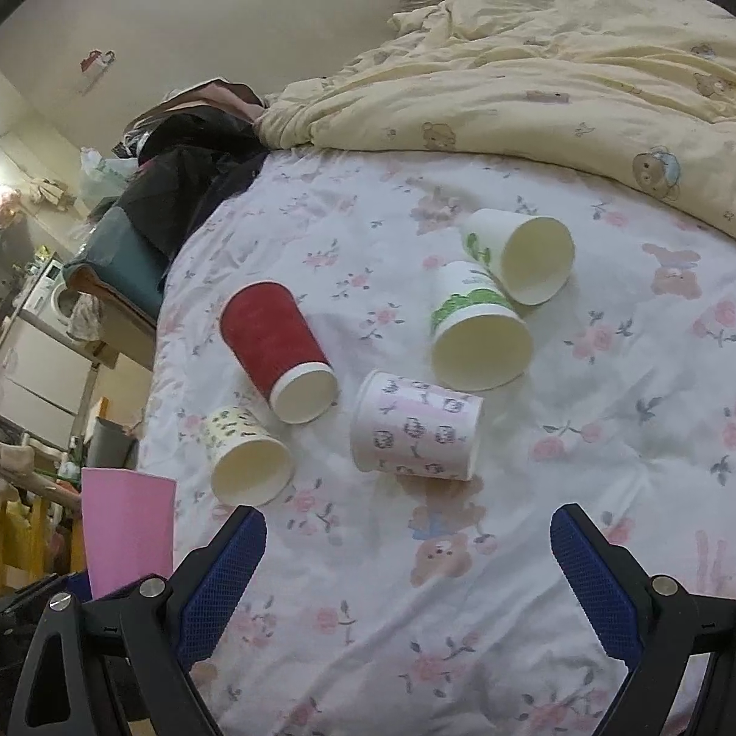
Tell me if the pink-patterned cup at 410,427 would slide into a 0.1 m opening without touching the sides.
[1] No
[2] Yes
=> 2
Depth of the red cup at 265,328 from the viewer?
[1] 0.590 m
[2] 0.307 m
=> 2
